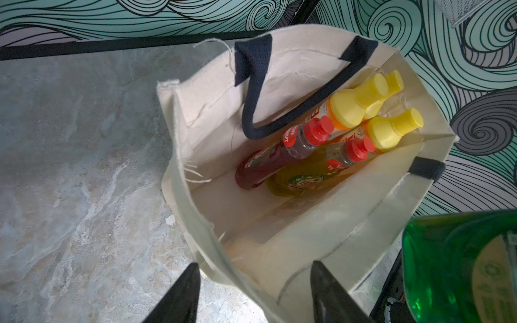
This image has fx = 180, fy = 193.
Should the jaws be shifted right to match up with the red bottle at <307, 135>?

yes

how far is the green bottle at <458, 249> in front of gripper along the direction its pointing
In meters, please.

0.025 meters

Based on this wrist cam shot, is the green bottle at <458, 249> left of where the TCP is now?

no

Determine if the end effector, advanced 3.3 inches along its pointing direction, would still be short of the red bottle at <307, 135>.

yes

